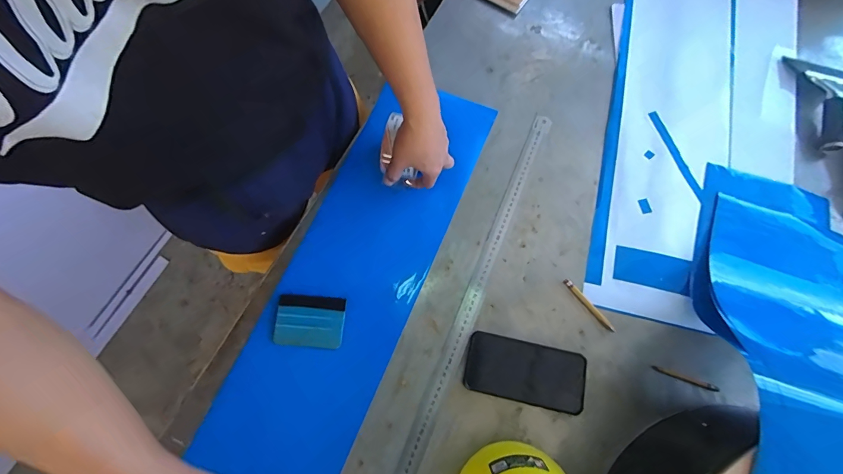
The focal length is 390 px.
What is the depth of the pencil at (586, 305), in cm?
58.2
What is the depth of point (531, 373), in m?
0.54
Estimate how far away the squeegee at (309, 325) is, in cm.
57.1
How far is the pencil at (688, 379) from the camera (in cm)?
55.6
